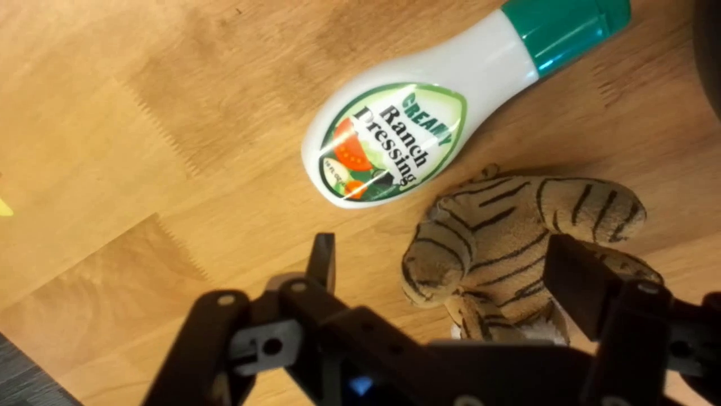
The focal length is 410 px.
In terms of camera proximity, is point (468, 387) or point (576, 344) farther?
point (576, 344)

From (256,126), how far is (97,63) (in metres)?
0.099

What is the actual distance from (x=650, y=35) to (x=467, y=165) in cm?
9.9

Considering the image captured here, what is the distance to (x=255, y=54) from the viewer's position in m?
0.221

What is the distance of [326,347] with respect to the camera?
93 millimetres

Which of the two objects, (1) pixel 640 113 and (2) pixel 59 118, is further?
(2) pixel 59 118

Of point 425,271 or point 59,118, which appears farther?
point 59,118

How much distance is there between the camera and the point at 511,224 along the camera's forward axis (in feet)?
0.609

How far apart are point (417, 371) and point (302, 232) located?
7.75 inches

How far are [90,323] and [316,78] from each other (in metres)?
0.290

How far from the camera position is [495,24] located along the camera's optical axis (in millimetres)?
167

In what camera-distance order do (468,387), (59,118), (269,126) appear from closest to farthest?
(468,387) → (269,126) → (59,118)

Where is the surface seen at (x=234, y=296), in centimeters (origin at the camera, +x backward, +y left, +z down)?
(-11.0, 3.4, 2.5)

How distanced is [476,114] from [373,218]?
0.322 ft

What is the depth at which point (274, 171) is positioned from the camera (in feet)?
0.822

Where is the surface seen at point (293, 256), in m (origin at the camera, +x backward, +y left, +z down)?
(-0.277, 0.046, 0.035)

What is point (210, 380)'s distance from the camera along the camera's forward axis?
8.2 cm

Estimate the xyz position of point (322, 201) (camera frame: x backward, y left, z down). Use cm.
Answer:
(-25.4, 2.5, -0.2)

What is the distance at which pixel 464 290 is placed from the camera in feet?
0.648

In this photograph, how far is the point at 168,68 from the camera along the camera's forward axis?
233 mm

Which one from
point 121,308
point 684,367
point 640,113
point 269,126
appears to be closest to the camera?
point 684,367

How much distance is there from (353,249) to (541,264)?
0.115 m

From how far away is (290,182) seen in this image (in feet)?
0.826
